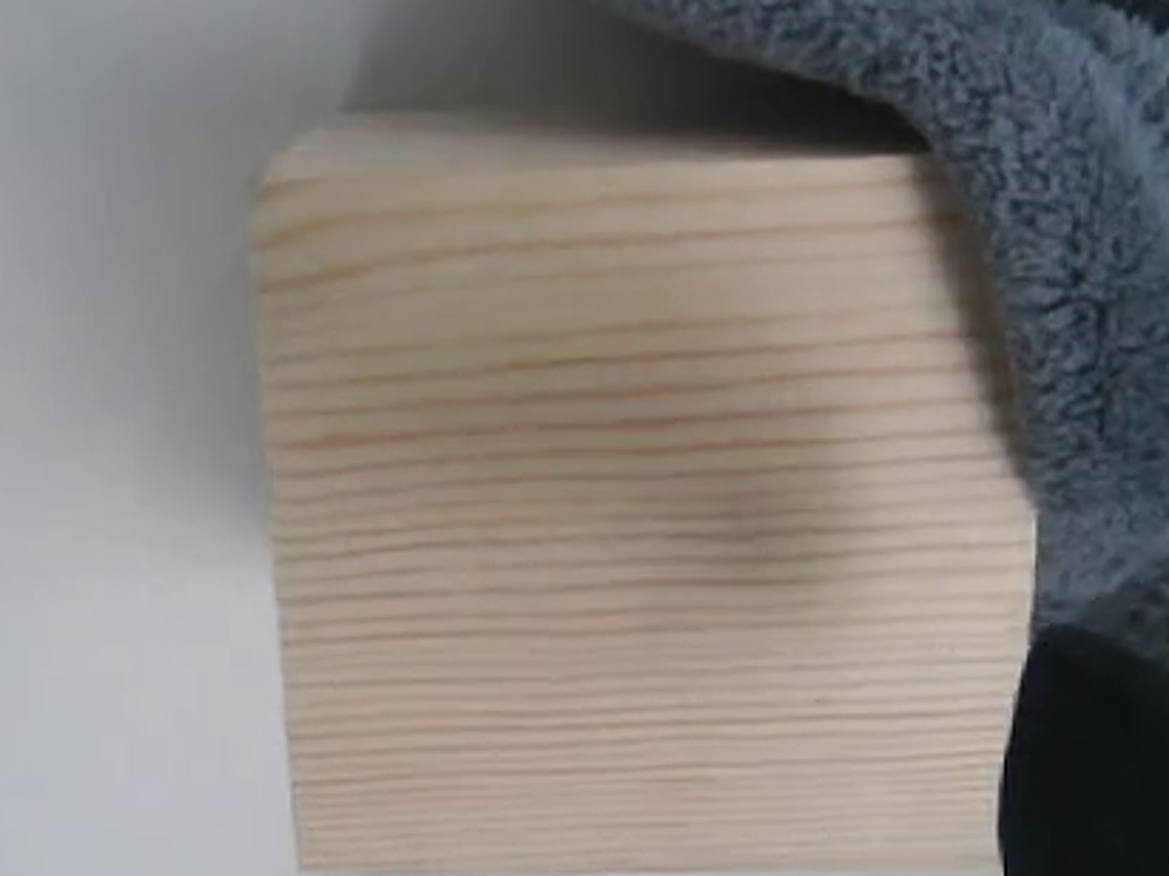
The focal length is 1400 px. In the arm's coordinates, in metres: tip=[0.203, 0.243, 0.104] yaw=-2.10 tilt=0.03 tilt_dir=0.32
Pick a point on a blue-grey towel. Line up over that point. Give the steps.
Blue-grey towel: at (1025, 9)
Going straight down, the gripper lands at: (473, 622)
Error right in the image ≈ 0.052 m
Error up in the image ≈ 0.064 m
Image right, in the arm's axes = (cos(yaw), sin(yaw)) = (cos(-2.10), sin(-2.10)) = (-0.505, -0.863)
Image up, in the arm's axes = (-sin(yaw), cos(yaw)) = (0.863, -0.505)
Move = error right · image right + error up · image up = 0.052 · (-0.505, -0.863) + 0.064 · (0.863, -0.505) = (0.029, -0.077) m
New position = tip + move = (0.203, 0.243) + (0.029, -0.077) = (0.232, 0.166) m
Length of the move = √(0.029² + (-0.077)²) = 0.082 m
Lined up already (within 0.02 m)? 0.082 ≥ 0.02, so no
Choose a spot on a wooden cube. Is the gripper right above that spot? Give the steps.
Wooden cube: at (644, 530)
Going straight down, the gripper lands at: (473, 622)
Error right in the image ≈ 0.018 m
Error up in the image ≈ 0.011 m
Image right, in the arm's axes = (cos(yaw), sin(yaw)) = (cos(-2.10), sin(-2.10)) = (-0.505, -0.863)
Image up, in the arm's axes = (-sin(yaw), cos(yaw)) = (0.863, -0.505)
Move = error right · image right + error up · image up = 0.018 · (-0.505, -0.863) + 0.011 · (0.863, -0.505) = (0.000, -0.021) m
New position = tip + move = (0.203, 0.243) + (0.000, -0.021) = (0.203, 0.222) m
Length of the move = √(0.000² + (-0.021)²) = 0.021 m
Lined up (within 0.02 m)? 0.021 ≥ 0.02, so no
